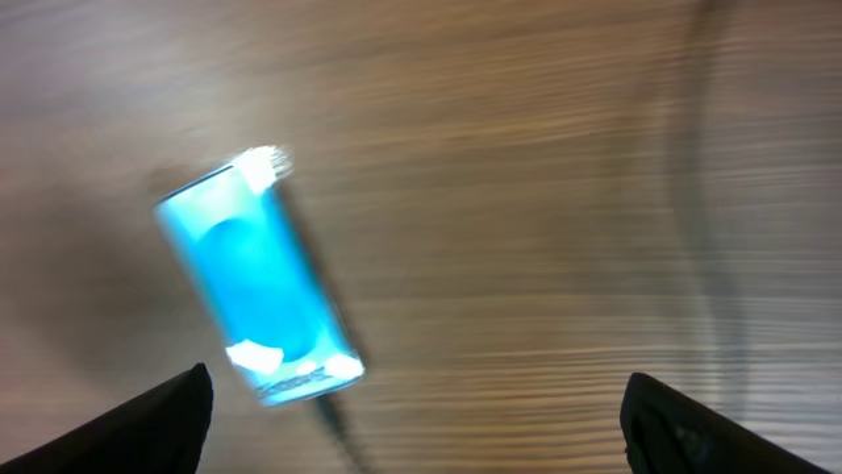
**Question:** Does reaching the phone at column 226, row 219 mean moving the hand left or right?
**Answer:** Left.

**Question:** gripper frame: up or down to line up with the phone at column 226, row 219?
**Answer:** Down.

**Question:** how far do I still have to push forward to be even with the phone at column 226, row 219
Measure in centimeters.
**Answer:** 15.1 cm.

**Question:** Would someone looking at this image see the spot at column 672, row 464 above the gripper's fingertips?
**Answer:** No.

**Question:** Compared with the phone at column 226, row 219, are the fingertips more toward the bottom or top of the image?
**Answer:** Bottom.

